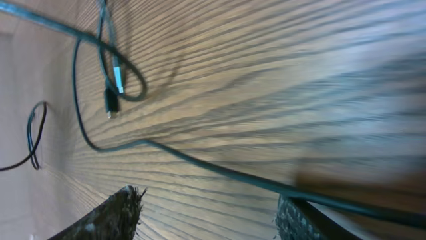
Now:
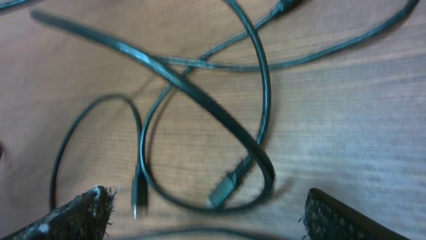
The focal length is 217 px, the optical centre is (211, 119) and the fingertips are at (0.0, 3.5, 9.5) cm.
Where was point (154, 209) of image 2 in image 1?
[124, 110]
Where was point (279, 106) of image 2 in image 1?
out of view
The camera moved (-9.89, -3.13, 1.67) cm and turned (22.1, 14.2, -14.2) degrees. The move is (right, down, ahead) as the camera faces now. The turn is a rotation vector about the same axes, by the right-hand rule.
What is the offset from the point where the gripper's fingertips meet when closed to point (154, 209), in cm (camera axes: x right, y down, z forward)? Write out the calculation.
Same point in image 1: (124, 110)
Lens distortion: small
Without the rotation = (124, 110) rotated by (-22.1, -14.2, 14.2) degrees = (42, 168)
Disparity in x = 42 − 154 = -112 px
Pixels from centre = 42 − 211 = -169 px
Depth = (focal length × move right − pixels from centre × move ahead) ÷ disparity = (217 × (-9.89) − (-169) × 1.67) ÷ (-112) = (-2146.13 − (-282.23)) ÷ (-112) = -1863.9 ÷ (-112) = 16.6 cm
Right of the camera = (x − centre x) × depth ÷ focal length = (154 − 211) × 16.6 ÷ 217 = -4.4 cm
Down from the camera = (y − centre y) × depth ÷ focal length = (209 − 119) × 16.6 ÷ 217 = 6.9 cm
From the fingertips = (right, down, depth) − fingertips = (-4.4, 6.9, 16.6) − (0.0, 3.5, 9.5) = (-4.4, 3.4, 7.1) cm
Would the fingertips close on that exact spot? no
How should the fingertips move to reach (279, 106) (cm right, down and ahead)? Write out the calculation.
Same point in image 1: out of view, so can't triangulate
Depth ≈ 15.0 cm
Right of the camera = (x − centre x) × depth ÷ focal length = (279 − 211) × 15.0 ÷ 217 = 4.7 cm
Down from the camera = (y − centre y) × depth ÷ focal length = (106 − 119) × 15.0 ÷ 217 = -0.9 cm
From the fingertips = (right, down, depth) − fingertips = (4.7, -0.9, 15.0) − (0.0, 3.5, 9.5) = (4.7, -4.4, 5.5) cm
Would the fingertips close on that exact spot? no
